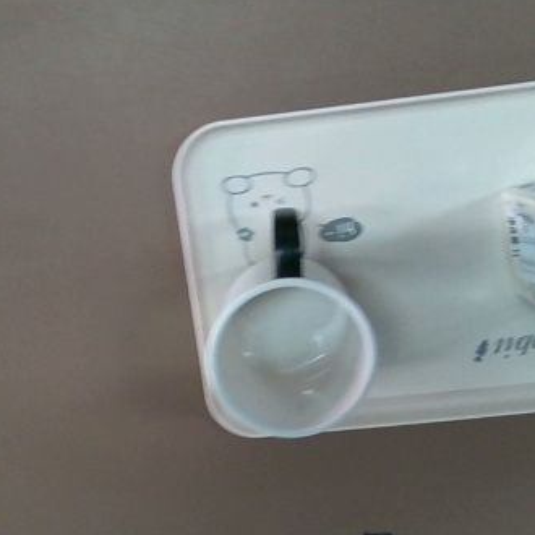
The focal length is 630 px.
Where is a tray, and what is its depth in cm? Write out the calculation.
Location: (394, 182)
Edges: (416, 97), (456, 419)
Apparent size = √((456 − 416)² + (419 − 97)²) = 324 px
Real size ≈ 22.1 cm
Depth = focal length × real size / apparent size = 630 × 22.1 / 324 = 43.0 cm
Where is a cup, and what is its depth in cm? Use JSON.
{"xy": [289, 346], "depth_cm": 44.0}
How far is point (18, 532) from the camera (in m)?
0.499
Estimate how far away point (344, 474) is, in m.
0.467
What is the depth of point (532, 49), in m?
0.378
